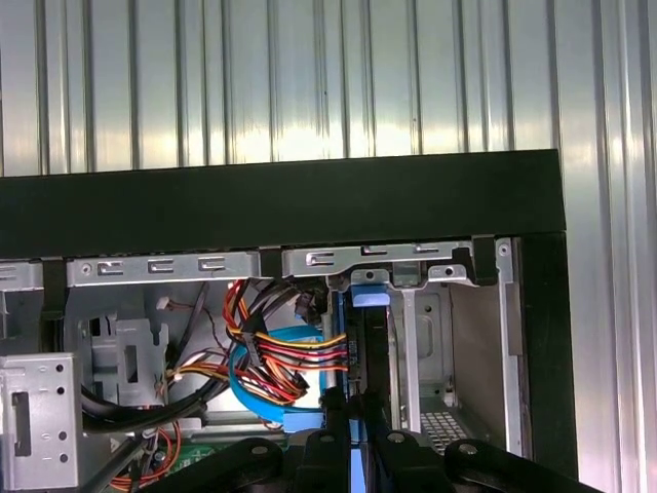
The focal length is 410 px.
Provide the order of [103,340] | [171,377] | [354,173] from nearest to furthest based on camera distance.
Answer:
[354,173] < [171,377] < [103,340]

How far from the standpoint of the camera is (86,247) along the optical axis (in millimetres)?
171

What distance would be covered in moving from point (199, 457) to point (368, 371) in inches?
8.33

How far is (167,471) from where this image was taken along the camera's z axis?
322 mm

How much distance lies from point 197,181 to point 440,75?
264 millimetres

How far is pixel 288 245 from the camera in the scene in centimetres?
17.4

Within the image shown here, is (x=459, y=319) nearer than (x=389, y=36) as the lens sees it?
Yes

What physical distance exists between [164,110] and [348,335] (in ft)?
0.885

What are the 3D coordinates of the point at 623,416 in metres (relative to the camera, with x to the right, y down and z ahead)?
(0.252, 0.140, 0.342)

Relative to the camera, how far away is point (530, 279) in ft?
0.557

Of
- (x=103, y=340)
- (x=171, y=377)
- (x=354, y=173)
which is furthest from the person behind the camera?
(x=103, y=340)

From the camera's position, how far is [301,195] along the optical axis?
0.170 m

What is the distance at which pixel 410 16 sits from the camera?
0.348m

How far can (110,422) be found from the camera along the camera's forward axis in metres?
0.235

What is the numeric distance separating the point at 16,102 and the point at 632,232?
0.536 m

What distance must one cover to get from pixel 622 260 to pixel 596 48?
0.184 m

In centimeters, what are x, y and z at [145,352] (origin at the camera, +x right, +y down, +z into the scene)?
(-12.8, 7.1, 28.2)

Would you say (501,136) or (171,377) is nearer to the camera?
(171,377)

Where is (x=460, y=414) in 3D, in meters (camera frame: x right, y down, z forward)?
(0.104, 0.128, 0.318)

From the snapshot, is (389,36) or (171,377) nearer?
(171,377)

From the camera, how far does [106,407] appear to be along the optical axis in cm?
22.8

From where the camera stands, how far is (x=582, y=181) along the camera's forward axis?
0.345 meters

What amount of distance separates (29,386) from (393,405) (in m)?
0.166
